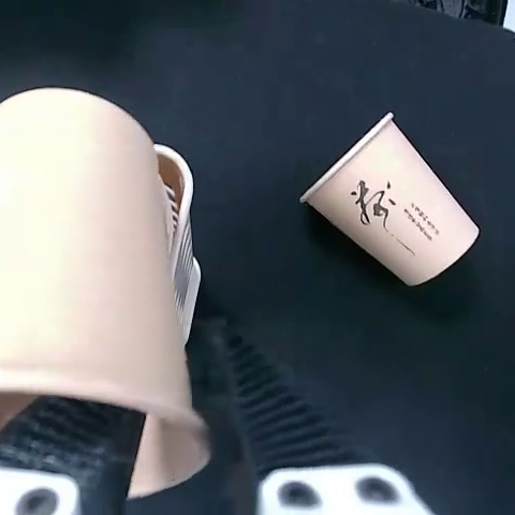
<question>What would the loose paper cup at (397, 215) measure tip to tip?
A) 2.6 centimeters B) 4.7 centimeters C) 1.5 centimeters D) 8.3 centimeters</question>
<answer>D)</answer>
